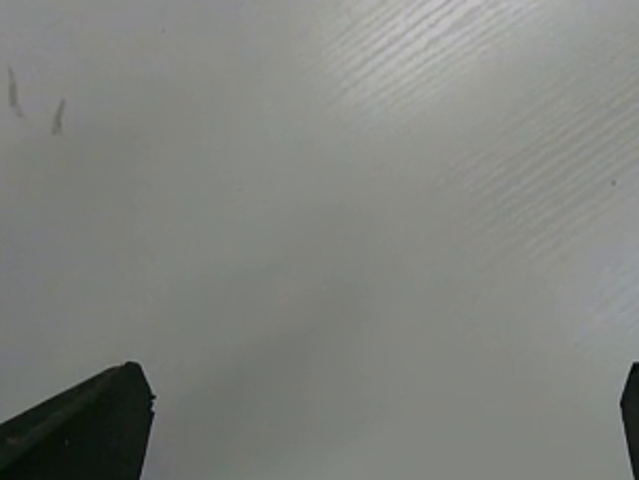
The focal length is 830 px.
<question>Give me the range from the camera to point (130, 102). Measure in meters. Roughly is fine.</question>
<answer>That's 0.32 meters.</answer>
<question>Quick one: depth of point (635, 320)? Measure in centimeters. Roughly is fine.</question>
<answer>About 34 centimeters.</answer>
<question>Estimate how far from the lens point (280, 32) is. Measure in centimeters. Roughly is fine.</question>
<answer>It's about 32 centimeters away.</answer>
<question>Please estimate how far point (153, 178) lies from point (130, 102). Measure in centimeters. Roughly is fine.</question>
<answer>Around 3 centimeters.</answer>
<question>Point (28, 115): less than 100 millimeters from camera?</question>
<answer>no</answer>
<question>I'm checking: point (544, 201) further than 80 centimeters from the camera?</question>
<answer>no</answer>
